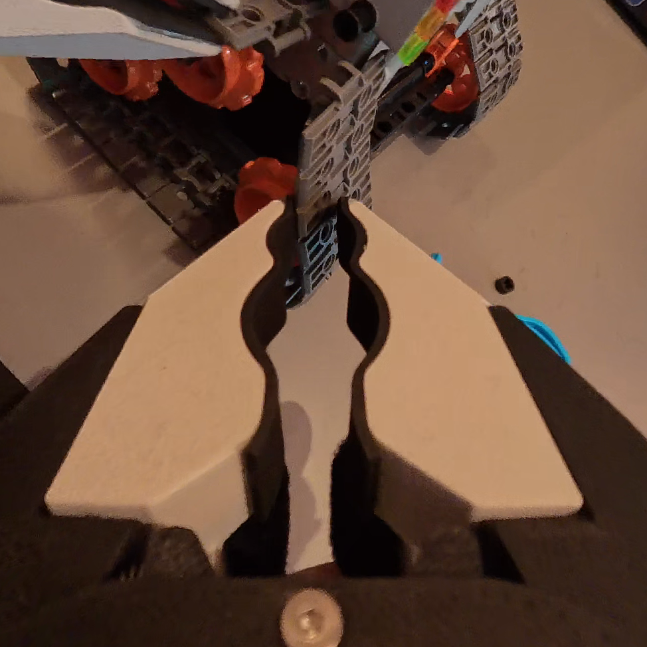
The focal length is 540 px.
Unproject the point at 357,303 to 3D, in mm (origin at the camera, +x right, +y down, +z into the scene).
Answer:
(7, -5, 107)

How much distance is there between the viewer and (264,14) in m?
0.114

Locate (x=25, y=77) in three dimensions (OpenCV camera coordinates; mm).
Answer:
(-103, -85, 173)

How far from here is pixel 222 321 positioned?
91 mm

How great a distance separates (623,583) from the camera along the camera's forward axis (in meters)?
0.061

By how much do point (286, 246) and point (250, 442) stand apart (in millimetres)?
56

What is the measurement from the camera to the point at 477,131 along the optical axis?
25.5 cm

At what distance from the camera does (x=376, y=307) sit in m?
0.099

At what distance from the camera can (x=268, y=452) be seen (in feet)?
0.250

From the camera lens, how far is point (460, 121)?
0.739 feet

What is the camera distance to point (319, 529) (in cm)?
17.6

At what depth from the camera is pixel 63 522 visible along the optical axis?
0.065m

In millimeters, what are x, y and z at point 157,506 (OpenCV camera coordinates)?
(-20, 21, 66)
